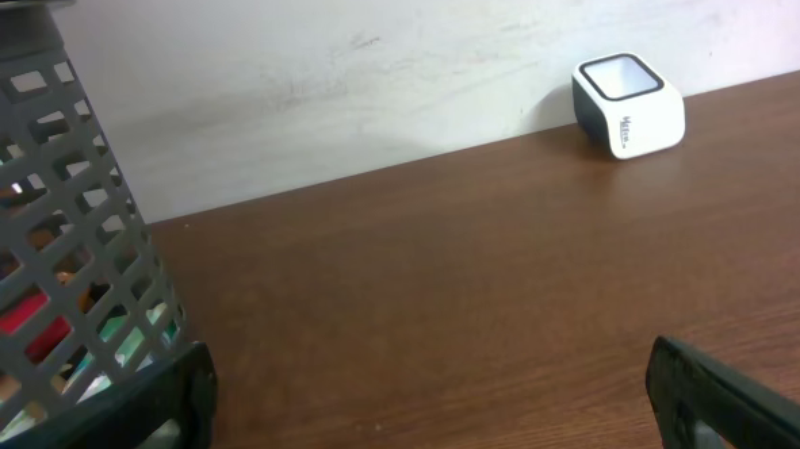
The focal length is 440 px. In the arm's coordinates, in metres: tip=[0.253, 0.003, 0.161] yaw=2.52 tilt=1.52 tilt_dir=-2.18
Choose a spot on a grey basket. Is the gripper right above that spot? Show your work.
Grey basket: pixel (83, 272)
Going straight down, the gripper lands: below the image
Gap right in the image: about -0.220 m
Gap up in the image: about 0.137 m
Image right, in the arm's axes = (cos(yaw), sin(yaw)) = (cos(2.52), sin(2.52)) = (-0.813, 0.582)
Image up, in the arm's axes = (-sin(yaw), cos(yaw)) = (-0.582, -0.813)
Move = gap right * image right + gap up * image up = -0.220 * (-0.813, 0.582) + 0.137 * (-0.582, -0.813) = (0.099, -0.239) m
Goal = tip + move = (0.253, 0.003) + (0.099, -0.239) = (0.352, -0.236) m
Length of the move = sqrt(0.099^2 + (-0.239)^2) = 0.259 m
Lined up (within 0.02 m)? 0.259 >= 0.02, so no
